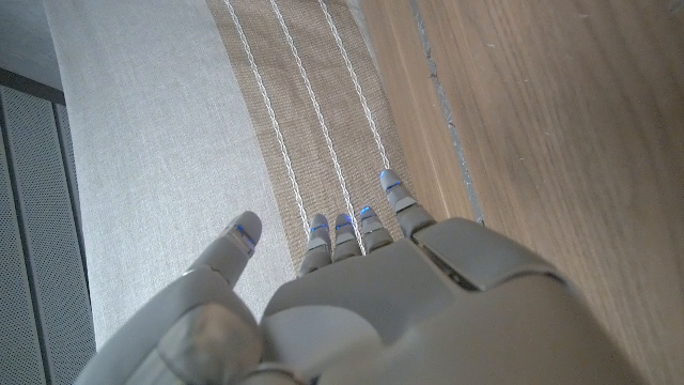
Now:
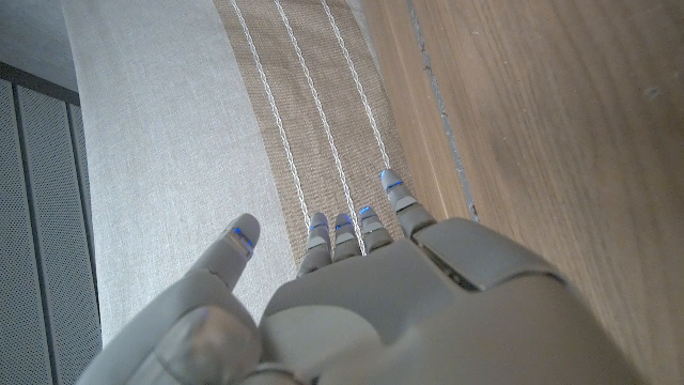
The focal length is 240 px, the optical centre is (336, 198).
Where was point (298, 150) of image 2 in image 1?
[296, 154]
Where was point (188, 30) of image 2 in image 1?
[179, 28]
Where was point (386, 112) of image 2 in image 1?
[386, 115]
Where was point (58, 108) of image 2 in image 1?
[43, 109]
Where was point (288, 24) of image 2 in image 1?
[283, 22]
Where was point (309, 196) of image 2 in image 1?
[308, 200]
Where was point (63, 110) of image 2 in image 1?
[50, 111]
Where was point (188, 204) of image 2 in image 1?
[183, 211]
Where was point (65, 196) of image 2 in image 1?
[54, 200]
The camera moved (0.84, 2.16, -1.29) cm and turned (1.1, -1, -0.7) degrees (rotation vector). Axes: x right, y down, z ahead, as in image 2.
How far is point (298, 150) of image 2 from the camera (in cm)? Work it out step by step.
Same point in image 1: (296, 154)
Lens distortion: small
With the camera's turn undone = (296, 154) rotated by (-1.1, 1, 0.7) degrees = (301, 158)
Parallax in y = 158 - 150 = 8 px, too small to triangulate
Depth by eye ~ 56.2 cm
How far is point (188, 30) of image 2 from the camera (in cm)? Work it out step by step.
Same point in image 1: (179, 28)
Lens distortion: small, but non-square pixels can throw off triangulation
Depth by eye ~ 65.1 cm
